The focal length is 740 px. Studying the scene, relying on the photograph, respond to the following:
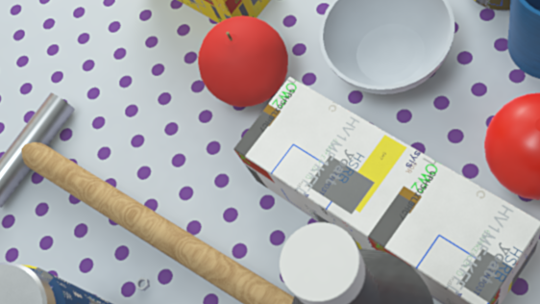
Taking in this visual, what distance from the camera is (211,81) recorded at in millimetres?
617

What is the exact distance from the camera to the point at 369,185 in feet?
1.736

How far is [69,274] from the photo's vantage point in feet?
2.096

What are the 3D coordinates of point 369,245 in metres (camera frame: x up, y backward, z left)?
(-0.069, -0.541, -0.073)

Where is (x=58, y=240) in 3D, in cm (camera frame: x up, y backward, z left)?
(-7.7, -65.5, 18.5)

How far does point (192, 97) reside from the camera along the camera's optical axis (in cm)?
68.0

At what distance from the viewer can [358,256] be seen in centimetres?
27.1

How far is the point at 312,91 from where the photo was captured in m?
0.571

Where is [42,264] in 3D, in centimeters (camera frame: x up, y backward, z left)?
(-9.7, -65.0, 19.6)

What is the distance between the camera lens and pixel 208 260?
58.5cm

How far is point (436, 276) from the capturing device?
1.612ft

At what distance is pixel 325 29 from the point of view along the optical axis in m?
0.628
